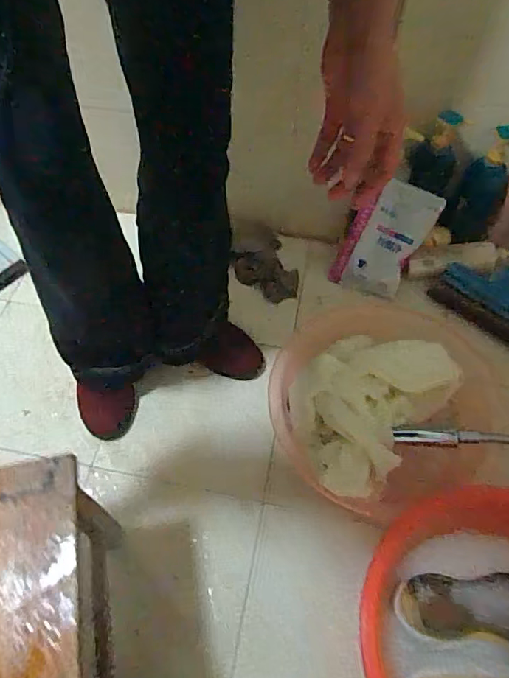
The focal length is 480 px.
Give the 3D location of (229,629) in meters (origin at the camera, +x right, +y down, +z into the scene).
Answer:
(-0.038, 0.433, 0.709)

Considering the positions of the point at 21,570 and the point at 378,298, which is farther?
the point at 378,298

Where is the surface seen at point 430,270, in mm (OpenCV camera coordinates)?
(376, -146, 1019)

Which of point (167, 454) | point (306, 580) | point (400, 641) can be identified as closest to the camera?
point (400, 641)

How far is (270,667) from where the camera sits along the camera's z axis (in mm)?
686

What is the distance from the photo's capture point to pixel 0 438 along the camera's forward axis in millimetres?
856

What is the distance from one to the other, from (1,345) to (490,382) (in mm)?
974

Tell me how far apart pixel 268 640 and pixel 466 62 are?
3.488 ft

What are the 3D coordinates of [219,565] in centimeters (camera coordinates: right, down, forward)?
(-5.6, 36.0, 75.6)

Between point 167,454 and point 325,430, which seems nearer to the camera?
point 325,430

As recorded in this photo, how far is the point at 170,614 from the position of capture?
2.344ft

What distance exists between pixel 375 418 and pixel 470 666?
350mm

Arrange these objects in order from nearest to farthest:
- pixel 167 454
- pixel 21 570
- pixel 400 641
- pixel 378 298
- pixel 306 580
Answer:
pixel 21 570, pixel 400 641, pixel 306 580, pixel 167 454, pixel 378 298

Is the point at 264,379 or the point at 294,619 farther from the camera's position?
the point at 264,379

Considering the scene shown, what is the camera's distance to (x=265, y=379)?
0.915 metres

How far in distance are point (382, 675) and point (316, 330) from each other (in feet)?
1.995

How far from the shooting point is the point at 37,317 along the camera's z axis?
995mm

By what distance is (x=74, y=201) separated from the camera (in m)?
0.828

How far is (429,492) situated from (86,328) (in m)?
0.659

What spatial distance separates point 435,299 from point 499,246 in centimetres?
18.6

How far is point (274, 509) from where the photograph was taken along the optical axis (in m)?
0.803

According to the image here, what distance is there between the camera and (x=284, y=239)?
3.493ft

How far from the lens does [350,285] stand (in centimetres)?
101.3
